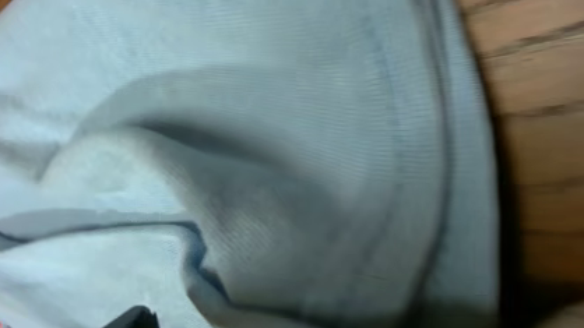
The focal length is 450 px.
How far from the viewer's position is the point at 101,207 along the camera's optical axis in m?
0.166

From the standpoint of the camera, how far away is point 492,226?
0.265 feet

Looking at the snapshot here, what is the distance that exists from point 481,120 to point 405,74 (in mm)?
15

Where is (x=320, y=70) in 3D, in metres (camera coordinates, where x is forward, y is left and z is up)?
(0.095, -0.006, 0.020)

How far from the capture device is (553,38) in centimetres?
6.7

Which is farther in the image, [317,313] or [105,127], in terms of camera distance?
[105,127]

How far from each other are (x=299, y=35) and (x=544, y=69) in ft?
0.155

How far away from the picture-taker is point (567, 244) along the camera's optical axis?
75 millimetres

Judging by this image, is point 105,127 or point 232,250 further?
point 105,127

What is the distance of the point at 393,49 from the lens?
83 millimetres

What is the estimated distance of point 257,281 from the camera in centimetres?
11.2

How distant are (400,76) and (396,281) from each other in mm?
43

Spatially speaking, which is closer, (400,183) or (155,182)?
(400,183)

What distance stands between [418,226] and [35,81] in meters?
0.153

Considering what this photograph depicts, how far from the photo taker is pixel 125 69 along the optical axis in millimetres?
137

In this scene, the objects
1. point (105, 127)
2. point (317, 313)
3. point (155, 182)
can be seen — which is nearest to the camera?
point (317, 313)

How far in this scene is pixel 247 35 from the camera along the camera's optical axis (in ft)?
0.341

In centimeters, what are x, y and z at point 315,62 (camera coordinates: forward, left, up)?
(9.5, -0.5, 2.1)

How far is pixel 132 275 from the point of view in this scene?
6.49 inches

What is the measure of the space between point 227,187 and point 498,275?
0.210 ft

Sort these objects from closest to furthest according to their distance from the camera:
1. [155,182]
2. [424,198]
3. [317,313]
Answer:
[424,198] → [317,313] → [155,182]

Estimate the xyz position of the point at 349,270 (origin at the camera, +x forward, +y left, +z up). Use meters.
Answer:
(0.102, -0.013, -0.024)

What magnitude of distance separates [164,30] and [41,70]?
0.073m
